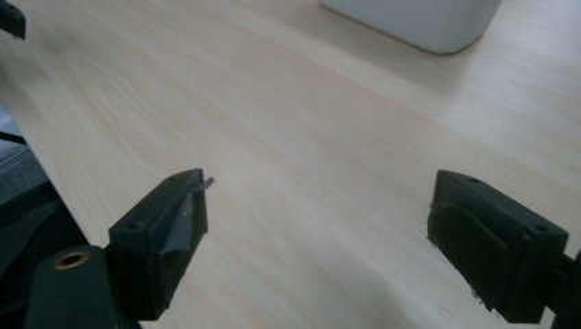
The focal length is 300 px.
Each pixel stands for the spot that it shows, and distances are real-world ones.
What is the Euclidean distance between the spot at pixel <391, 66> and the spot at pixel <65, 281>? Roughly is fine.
223 mm
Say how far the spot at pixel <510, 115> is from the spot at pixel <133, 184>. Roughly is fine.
235 mm
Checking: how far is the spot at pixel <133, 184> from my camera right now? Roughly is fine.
179 mm
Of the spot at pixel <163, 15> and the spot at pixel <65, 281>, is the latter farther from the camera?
No
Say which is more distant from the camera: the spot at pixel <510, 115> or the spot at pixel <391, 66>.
The spot at pixel <391, 66>
